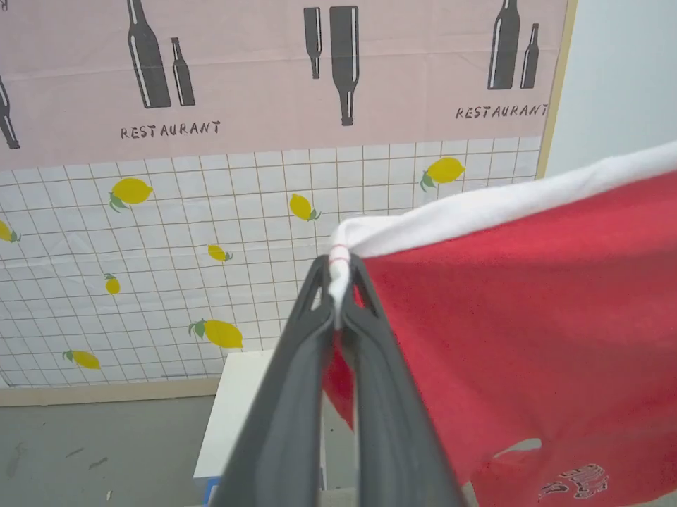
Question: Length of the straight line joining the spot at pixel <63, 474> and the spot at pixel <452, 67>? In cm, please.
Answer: approximately 101.2 cm

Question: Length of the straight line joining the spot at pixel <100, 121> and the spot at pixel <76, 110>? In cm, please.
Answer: approximately 3.5 cm

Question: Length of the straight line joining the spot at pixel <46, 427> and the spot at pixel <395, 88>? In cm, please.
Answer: approximately 98.3 cm

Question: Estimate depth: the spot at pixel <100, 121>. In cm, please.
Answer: approximately 49.9 cm

